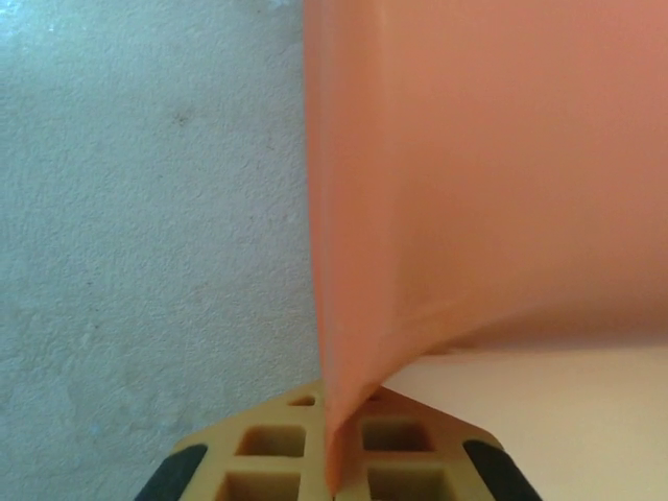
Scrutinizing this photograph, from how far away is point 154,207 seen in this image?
106 millimetres

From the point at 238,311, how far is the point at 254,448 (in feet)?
0.130

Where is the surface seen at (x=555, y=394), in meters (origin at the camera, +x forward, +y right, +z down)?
(0.105, 0.059, 0.038)

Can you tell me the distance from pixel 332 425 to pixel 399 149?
0.225 feet

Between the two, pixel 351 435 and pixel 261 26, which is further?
pixel 261 26

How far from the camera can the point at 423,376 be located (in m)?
0.102

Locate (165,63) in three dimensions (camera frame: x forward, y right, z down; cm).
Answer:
(11.1, -4.5, -5.1)

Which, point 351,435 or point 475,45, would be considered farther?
point 475,45

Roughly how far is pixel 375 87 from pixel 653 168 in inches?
3.15

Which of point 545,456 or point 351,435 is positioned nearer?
point 351,435

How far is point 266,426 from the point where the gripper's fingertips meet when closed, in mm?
25

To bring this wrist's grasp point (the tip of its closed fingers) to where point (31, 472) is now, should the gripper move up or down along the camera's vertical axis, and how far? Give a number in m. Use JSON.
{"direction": "down", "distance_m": 0.019}

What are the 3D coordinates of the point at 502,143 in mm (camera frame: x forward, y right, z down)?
(108, 46, -28)

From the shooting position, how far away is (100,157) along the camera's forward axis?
0.347 feet

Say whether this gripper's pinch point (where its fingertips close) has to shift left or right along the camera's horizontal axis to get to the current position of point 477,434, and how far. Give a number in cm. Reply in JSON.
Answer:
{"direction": "right", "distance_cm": 2.3}

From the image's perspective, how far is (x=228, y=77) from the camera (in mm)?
112

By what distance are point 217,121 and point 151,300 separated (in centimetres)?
5.0

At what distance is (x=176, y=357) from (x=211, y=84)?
2.90 inches

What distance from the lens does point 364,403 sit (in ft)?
0.255

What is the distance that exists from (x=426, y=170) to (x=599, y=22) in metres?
0.069

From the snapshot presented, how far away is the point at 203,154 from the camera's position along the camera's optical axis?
0.109 m

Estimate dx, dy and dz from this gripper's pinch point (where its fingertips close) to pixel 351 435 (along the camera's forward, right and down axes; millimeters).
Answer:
(-27, 3, -3)

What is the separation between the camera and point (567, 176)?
10.9 centimetres

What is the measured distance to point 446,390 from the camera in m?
0.103

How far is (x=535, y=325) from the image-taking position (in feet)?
0.342
